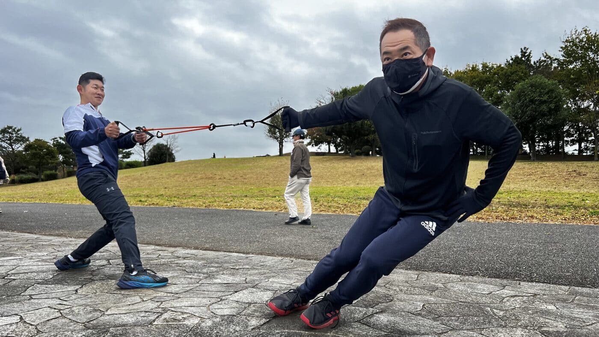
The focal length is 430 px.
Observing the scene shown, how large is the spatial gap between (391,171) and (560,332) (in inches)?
59.6

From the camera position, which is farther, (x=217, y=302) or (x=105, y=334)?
(x=217, y=302)

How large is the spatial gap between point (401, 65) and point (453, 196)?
85cm

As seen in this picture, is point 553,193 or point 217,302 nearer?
point 217,302

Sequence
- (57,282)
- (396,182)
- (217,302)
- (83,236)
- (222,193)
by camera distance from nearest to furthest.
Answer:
(396,182), (217,302), (57,282), (83,236), (222,193)

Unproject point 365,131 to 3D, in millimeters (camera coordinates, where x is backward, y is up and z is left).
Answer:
(-47281, 4030, -7198)

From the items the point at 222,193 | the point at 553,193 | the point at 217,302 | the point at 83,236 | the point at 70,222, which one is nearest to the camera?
the point at 217,302

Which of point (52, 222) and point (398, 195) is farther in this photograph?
point (52, 222)

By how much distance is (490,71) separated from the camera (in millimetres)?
51938

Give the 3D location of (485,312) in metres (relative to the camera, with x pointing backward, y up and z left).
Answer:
(-3.20, -1.06, -1.37)

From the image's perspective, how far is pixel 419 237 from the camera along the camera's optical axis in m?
2.56

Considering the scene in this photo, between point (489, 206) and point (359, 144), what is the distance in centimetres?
4225

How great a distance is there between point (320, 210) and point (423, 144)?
899 cm

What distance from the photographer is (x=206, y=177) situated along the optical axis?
120 ft

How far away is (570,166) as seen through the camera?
2795cm

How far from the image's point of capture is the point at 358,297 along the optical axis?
2729 millimetres

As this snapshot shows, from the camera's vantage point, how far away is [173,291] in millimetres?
3758

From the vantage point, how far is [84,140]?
3830 millimetres

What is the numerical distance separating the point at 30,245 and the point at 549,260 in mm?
6948

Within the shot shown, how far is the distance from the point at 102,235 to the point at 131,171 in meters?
48.5

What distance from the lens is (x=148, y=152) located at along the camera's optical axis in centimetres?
6788

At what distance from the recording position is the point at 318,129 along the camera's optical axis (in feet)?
168

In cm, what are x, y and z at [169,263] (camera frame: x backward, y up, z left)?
(-505, -110, 151)
